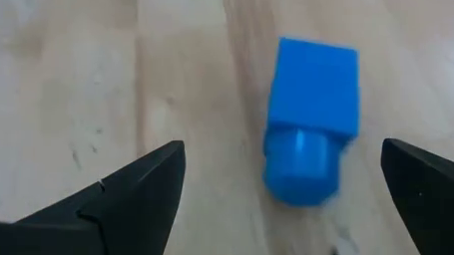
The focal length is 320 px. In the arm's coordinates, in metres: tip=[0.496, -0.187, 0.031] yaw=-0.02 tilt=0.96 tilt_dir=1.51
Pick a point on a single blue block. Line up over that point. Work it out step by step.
Single blue block: at (311, 122)
Spot straight below the gripper: (280, 152)
Error right in the picture: about 0.011 m
Error up in the picture: about 0.009 m
Picture right, in the arm's axes = (cos(yaw), sin(yaw)) = (cos(-0.02), sin(-0.02)) = (1.000, -0.020)
Picture up, in the arm's axes = (-sin(yaw), cos(yaw)) = (0.020, 1.000)
Move = error right * picture right + error up * picture up = 0.011 * (1.000, -0.020) + 0.009 * (0.020, 1.000) = (0.011, 0.009) m
Goal = tip + move = (0.496, -0.187) + (0.011, 0.009) = (0.507, -0.178) m
Distance to move = sqrt(0.011^2 + 0.009^2) = 0.014 m
Lined up to begin with (within 0.02 m)? 0.014 < 0.02, so yes
